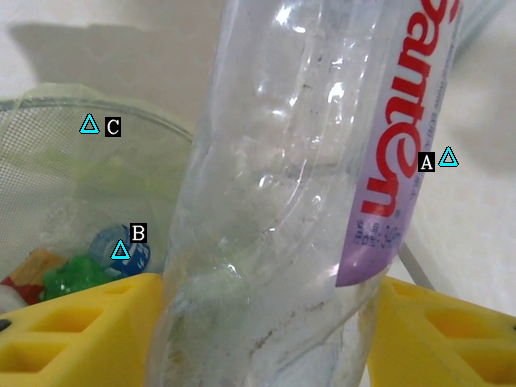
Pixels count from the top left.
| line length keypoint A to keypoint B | 59.9 cm |
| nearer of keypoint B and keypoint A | Keypoint B |
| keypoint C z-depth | 28.6 cm |
